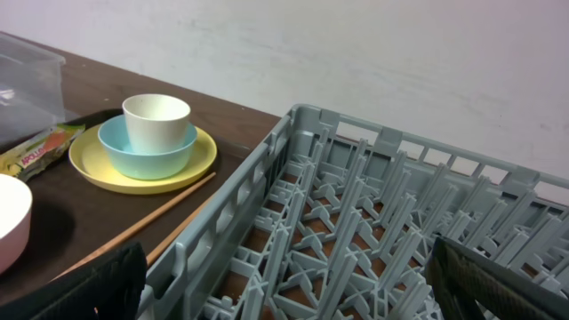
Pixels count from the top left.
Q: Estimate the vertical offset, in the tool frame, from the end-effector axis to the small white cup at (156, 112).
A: down 0.028 m
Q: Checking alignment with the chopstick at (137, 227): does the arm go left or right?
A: left
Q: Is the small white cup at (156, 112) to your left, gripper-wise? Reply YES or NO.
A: YES
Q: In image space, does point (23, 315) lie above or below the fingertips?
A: below
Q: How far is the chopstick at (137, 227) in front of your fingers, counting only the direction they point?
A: 0.168 m
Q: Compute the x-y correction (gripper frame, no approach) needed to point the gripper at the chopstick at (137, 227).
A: left 0.150 m and down 0.116 m
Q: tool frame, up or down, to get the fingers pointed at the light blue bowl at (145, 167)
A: down
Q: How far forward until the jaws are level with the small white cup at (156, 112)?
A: 0.287 m
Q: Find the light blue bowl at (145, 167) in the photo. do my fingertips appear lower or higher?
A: lower
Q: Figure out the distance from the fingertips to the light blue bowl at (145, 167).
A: 0.300 m
